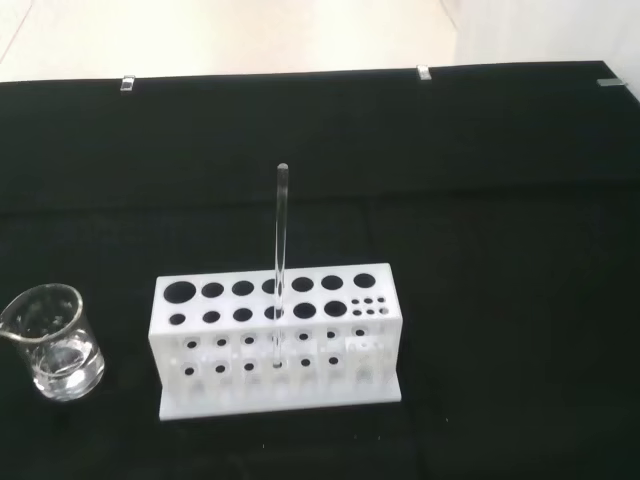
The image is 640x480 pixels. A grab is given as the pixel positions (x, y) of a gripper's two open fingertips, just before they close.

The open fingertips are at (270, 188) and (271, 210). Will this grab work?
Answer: Yes

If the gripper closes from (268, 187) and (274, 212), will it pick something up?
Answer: Yes

